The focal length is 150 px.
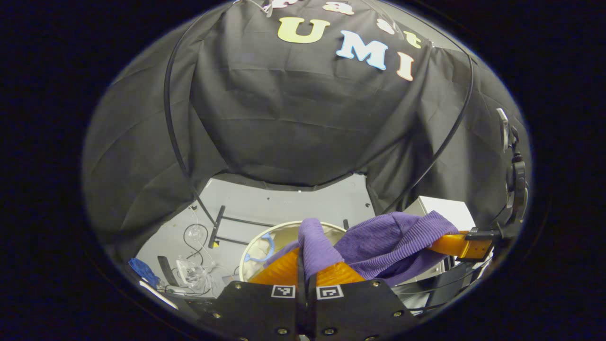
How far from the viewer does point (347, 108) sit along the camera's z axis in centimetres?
81.3

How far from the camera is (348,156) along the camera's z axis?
1088 millimetres

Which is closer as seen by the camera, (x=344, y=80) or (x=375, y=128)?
(x=344, y=80)

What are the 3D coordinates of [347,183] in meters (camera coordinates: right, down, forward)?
(0.407, 0.121, 1.342)

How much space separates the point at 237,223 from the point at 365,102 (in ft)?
3.909

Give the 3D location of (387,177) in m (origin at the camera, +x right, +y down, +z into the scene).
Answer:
(0.770, 0.057, 1.241)

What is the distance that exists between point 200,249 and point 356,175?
58.73 inches

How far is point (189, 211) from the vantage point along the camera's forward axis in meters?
0.812

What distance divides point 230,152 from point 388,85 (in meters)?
1.189

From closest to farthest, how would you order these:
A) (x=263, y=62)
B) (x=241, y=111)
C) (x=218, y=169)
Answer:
(x=263, y=62)
(x=241, y=111)
(x=218, y=169)

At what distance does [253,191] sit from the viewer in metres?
1.089

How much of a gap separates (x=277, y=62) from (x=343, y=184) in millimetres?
1192

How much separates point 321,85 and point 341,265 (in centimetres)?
88.9

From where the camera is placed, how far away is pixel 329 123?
886 millimetres

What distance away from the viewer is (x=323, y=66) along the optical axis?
633 millimetres

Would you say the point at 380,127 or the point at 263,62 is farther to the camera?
the point at 380,127

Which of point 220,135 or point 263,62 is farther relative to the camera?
point 220,135

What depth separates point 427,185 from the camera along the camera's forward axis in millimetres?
842

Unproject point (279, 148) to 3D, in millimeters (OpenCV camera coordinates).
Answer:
(-159, -178, 989)

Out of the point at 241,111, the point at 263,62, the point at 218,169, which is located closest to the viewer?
the point at 263,62

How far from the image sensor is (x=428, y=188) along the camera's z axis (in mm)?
827

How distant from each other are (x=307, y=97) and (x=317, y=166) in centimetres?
57.0

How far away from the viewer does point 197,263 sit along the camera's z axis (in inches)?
22.52
